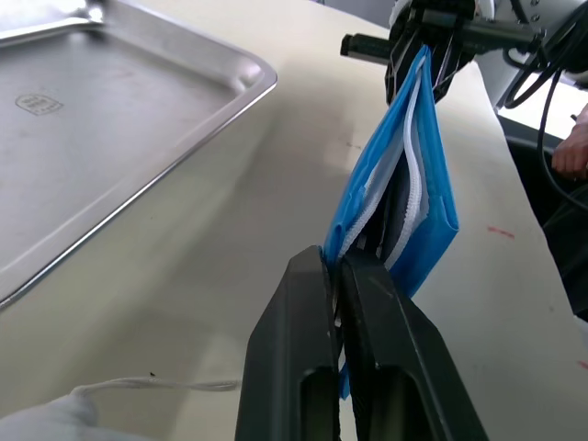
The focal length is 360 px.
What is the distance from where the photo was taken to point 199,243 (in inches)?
7.60

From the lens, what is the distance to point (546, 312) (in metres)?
0.224

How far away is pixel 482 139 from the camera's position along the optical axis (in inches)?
15.38

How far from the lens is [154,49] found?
0.319m

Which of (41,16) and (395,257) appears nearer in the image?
(395,257)

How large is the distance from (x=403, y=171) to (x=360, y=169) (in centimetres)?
1.2

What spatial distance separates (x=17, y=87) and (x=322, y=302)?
26.7 centimetres

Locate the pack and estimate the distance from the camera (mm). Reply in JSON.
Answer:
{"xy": [404, 188], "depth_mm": 96}

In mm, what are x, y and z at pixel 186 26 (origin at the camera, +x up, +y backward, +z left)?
(169, -306, 94)

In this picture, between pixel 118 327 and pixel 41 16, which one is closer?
pixel 118 327

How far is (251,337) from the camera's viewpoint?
6.7 cm

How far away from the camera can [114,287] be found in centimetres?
16.0

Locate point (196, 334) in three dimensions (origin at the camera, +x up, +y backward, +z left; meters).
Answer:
(-0.049, -0.156, 0.043)

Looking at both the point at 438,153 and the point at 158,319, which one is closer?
the point at 438,153

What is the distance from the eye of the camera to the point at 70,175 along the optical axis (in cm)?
18.8

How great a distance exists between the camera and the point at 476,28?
20.8cm

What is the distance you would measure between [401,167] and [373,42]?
7.26 inches

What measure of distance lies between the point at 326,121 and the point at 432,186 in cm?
24.7
